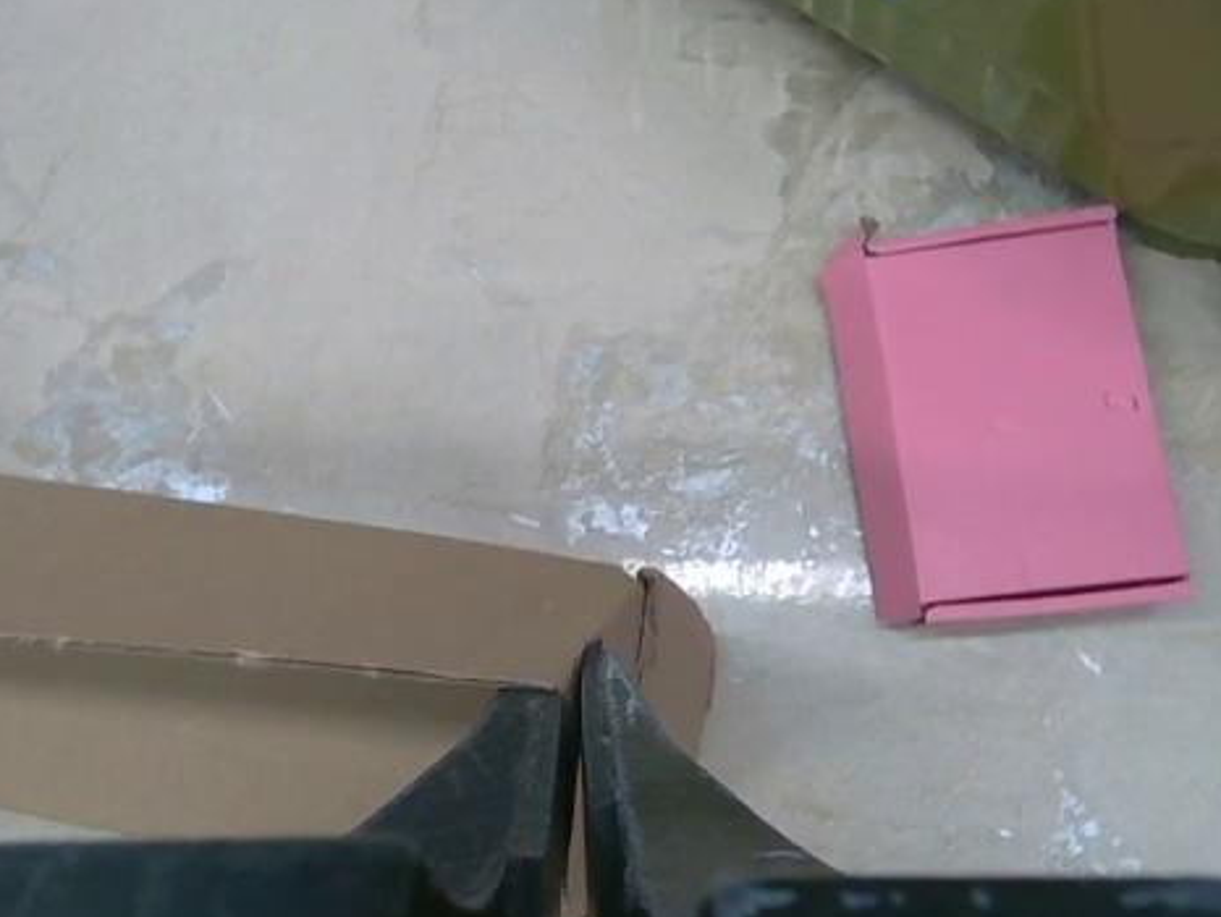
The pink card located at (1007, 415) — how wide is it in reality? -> 3.7 inches
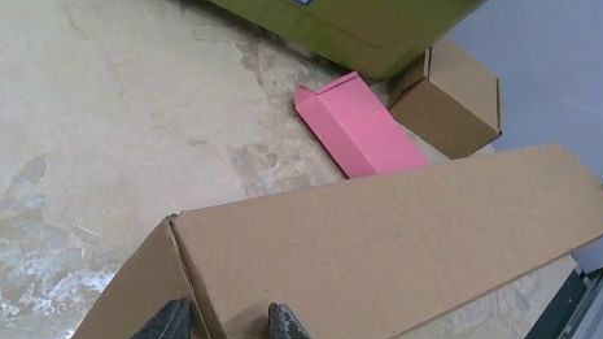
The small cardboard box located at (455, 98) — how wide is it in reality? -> 4.8 inches
